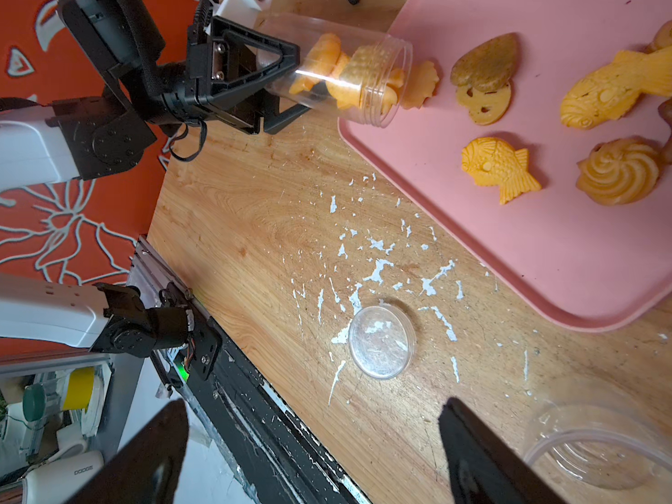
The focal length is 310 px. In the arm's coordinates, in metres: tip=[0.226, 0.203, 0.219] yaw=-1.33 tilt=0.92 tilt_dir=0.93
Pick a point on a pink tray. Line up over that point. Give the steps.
Pink tray: pixel (591, 262)
Where the gripper would land: (477, 350)
Error right in the picture ≈ 0.077 m
Error up in the picture ≈ 0.060 m
Picture right, in the arm's axes = (cos(yaw), sin(yaw)) = (cos(-1.33), sin(-1.33)) = (0.238, -0.971)
Picture up, in the arm's axes = (-sin(yaw), cos(yaw)) = (0.971, 0.238)
Move = error right × picture right + error up × picture up = 0.077 × (0.238, -0.971) + 0.060 × (0.971, 0.238) = (0.077, -0.060) m
Target = tip + move = (0.226, 0.203) + (0.077, -0.060) = (0.303, 0.143) m
Length of the move = √(0.077² + (-0.060)²) = 0.098 m
Lined up before the move (within 0.02 m)? 0.098 ≥ 0.02, so no
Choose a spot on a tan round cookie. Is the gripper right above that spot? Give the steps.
Tan round cookie: pixel (485, 67)
Where the gripper would land: (477, 350)
Error right in the picture ≈ 0.030 m
Error up in the picture ≈ 0.213 m
Picture right, in the arm's axes = (cos(yaw), sin(yaw)) = (cos(-1.33), sin(-1.33)) = (0.238, -0.971)
Picture up, in the arm's axes = (-sin(yaw), cos(yaw)) = (0.971, 0.238)
Move = error right × picture right + error up × picture up = 0.030 × (0.238, -0.971) + 0.213 × (0.971, 0.238) = (0.214, 0.022) m
Target = tip + move = (0.226, 0.203) + (0.214, 0.022) = (0.440, 0.225) m
Length of the move = √(0.214² + 0.022²) = 0.215 m
Lined up (within 0.02 m)? 0.215 ≥ 0.02, so no
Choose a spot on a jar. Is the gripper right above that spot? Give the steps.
Jar: pixel (349, 76)
Where the gripper would land: (477, 350)
Error right in the picture ≈ -0.055 m
Error up in the picture ≈ 0.202 m
Picture right, in the arm's axes = (cos(yaw), sin(yaw)) = (cos(-1.33), sin(-1.33)) = (0.238, -0.971)
Picture up, in the arm's axes = (-sin(yaw), cos(yaw)) = (0.971, 0.238)
Move = error right × picture right + error up × picture up = -0.055 × (0.238, -0.971) + 0.202 × (0.971, 0.238) = (0.183, 0.101) m
Target = tip + move = (0.226, 0.203) + (0.183, 0.101) = (0.409, 0.304) m
Length of the move = √(0.183² + 0.101²) = 0.209 m
Lined up (within 0.02 m)? 0.209 ≥ 0.02, so no
